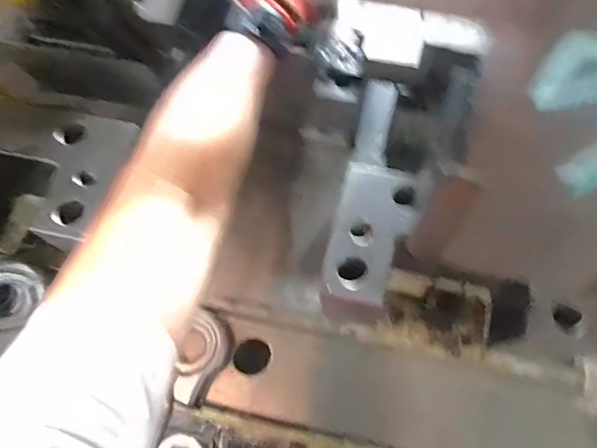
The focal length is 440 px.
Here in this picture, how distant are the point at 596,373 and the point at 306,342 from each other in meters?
0.326

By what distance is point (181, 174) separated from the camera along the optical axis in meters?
0.292

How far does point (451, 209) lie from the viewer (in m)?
0.200

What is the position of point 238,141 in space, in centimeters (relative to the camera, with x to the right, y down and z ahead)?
(-4.1, -5.7, 32.1)

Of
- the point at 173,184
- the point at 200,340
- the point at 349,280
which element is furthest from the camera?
the point at 200,340

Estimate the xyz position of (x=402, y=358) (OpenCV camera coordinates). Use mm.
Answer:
(135, 174, 555)

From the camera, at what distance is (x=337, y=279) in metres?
0.382

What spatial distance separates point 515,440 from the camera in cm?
64.7

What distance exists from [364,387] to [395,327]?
91 millimetres

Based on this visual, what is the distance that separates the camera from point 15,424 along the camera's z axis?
0.202m

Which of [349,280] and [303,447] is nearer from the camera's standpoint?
[349,280]

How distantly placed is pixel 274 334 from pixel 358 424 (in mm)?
164

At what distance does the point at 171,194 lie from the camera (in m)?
0.285

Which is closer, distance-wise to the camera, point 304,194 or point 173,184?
point 173,184

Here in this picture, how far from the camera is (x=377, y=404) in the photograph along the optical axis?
0.569 m

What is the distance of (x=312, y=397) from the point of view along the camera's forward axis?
0.564m

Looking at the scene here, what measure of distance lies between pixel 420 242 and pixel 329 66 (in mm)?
327

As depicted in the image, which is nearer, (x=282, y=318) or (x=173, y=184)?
(x=173, y=184)

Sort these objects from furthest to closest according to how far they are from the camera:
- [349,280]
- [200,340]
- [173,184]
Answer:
[200,340] > [349,280] > [173,184]

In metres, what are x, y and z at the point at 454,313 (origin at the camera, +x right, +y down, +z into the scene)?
(0.202, 0.116, 0.552)

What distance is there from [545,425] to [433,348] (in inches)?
10.37

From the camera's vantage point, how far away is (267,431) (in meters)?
0.556

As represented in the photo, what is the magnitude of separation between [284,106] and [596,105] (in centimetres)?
44.0
